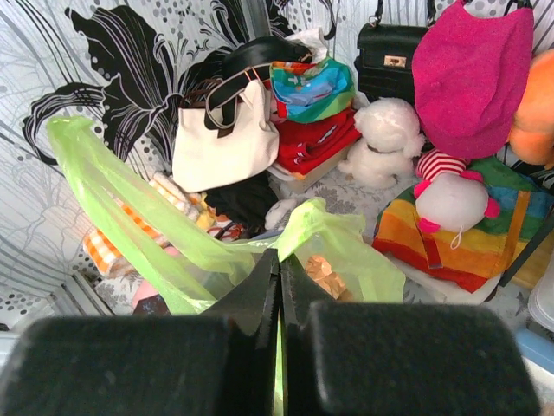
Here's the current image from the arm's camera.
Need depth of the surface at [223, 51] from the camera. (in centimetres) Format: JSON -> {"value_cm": 87.3}
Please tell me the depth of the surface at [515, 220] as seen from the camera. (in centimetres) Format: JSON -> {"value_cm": 62.2}
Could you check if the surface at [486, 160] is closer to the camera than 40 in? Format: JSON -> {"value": true}
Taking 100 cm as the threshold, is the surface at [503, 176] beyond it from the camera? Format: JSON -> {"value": false}
